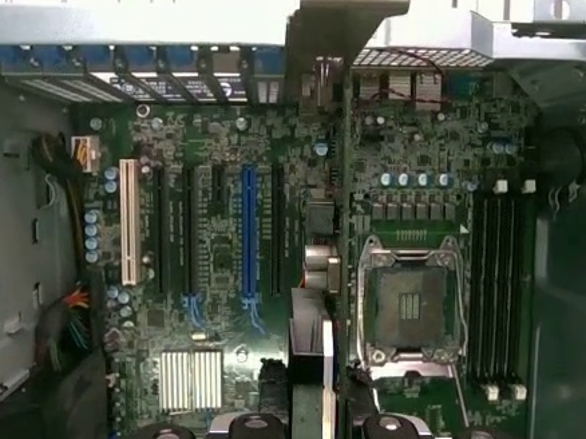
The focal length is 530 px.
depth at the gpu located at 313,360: 0.13 m
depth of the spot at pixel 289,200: 0.37 m
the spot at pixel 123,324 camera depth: 0.37 m
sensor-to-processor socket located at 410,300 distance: 0.38 m
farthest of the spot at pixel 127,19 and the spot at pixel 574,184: the spot at pixel 574,184
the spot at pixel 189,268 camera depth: 0.37 m
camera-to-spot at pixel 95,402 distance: 0.34 m
